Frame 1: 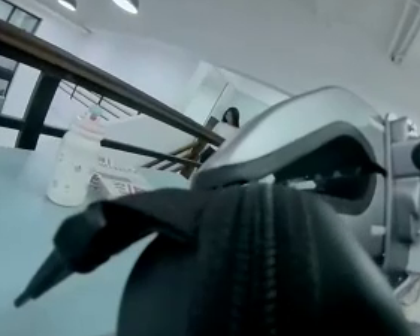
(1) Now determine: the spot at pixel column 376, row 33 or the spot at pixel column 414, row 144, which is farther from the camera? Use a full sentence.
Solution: Of the spot at pixel column 376, row 33 and the spot at pixel column 414, row 144, the one farther from the camera is the spot at pixel column 376, row 33.
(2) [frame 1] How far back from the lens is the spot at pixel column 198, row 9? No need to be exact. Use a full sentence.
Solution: From where the picture was taken, the spot at pixel column 198, row 9 is about 412 centimetres away.
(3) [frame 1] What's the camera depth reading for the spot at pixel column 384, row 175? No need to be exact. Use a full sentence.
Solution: From the look of it, the spot at pixel column 384, row 175 is 11 centimetres from the camera.
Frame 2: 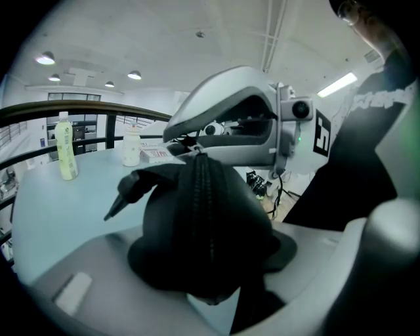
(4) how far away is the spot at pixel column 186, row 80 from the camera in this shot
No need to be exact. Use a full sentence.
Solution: The depth at the spot at pixel column 186, row 80 is 291 centimetres.
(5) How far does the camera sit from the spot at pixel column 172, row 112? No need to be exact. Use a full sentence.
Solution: In camera coordinates, the spot at pixel column 172, row 112 has a depth of 380 centimetres.
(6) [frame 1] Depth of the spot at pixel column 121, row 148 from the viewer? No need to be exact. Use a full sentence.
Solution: Relative to the camera, the spot at pixel column 121, row 148 sits at a depth of 98 centimetres.
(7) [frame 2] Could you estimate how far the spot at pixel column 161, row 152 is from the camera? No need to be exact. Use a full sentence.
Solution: Relative to the camera, the spot at pixel column 161, row 152 sits at a depth of 55 centimetres.
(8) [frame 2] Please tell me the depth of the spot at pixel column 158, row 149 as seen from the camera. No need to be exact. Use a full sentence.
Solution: The camera is separated from the spot at pixel column 158, row 149 by 58 centimetres.
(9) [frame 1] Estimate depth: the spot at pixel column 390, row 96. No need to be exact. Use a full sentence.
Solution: The distance from the camera to the spot at pixel column 390, row 96 comes out to 257 centimetres.
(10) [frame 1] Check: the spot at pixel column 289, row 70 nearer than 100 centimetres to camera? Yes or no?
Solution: no
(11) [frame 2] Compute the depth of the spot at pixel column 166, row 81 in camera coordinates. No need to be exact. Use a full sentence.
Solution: The spot at pixel column 166, row 81 has a depth from the camera of 310 centimetres.
